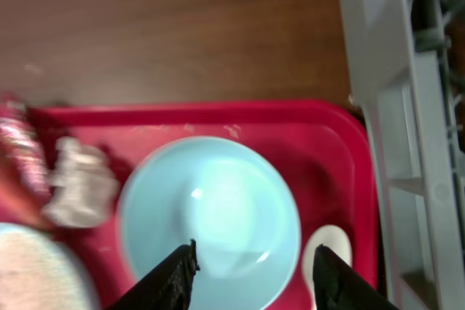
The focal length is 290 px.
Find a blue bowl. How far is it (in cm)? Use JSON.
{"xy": [207, 194], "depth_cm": 23.0}
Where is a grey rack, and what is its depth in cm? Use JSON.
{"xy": [430, 179], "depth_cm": 11.1}
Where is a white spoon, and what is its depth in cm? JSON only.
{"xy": [330, 235], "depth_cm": 20.1}
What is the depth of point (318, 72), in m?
0.22
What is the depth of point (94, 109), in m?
0.24
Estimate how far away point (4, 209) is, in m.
0.27
